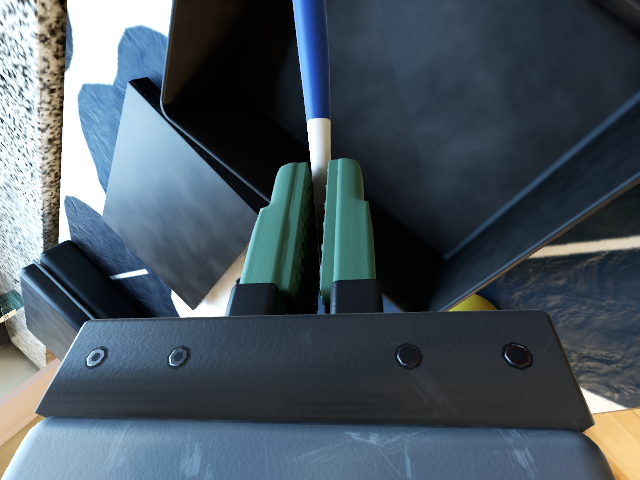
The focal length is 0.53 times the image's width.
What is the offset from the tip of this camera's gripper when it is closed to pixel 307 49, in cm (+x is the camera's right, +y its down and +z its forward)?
(-0.6, -4.8, -1.7)

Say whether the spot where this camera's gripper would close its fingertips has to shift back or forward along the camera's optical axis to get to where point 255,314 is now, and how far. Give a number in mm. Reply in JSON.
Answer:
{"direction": "back", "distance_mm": 53}

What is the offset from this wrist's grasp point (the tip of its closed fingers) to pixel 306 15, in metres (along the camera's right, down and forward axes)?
(-0.006, -0.058, -0.019)

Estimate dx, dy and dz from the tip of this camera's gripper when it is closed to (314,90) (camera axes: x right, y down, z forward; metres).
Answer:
(-0.004, -0.035, -0.016)

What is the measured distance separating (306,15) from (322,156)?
0.045 meters

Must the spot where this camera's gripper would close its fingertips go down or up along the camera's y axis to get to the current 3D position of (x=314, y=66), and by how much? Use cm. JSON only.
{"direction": "up", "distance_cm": 4.3}

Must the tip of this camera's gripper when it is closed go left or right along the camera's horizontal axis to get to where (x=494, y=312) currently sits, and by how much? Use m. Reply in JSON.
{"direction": "right", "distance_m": 0.030}

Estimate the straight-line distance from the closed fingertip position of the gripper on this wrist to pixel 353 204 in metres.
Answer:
0.033

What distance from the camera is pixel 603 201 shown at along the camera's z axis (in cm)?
14.5

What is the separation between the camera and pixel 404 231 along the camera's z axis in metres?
0.284

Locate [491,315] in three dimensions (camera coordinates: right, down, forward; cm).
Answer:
(3.1, 1.4, 6.4)

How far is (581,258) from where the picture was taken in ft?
0.772

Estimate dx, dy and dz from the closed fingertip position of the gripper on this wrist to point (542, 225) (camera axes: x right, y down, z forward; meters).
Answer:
(0.110, 0.007, 0.045)

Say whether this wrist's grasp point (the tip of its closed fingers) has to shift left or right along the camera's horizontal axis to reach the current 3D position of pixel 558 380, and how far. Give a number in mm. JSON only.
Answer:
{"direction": "right", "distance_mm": 36}

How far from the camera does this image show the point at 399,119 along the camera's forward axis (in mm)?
245

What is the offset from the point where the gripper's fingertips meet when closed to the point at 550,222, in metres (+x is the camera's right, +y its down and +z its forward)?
(0.111, 0.006, 0.039)

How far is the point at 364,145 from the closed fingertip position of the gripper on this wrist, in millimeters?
152

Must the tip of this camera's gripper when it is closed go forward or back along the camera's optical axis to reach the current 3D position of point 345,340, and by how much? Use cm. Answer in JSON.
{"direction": "back", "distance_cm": 6.6}
